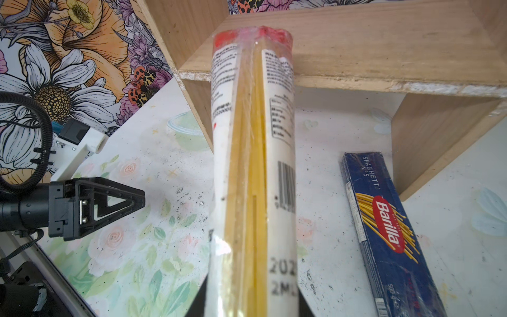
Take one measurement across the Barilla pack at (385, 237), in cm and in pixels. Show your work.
Actual span ≈ 8.1 cm
Edges: (360, 247), (412, 228)
Apparent span = sqrt((412 - 360)^2 + (247 - 228)^2) = 55 px
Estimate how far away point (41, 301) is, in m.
0.31
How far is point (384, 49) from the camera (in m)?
0.21
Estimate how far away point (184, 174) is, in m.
0.44
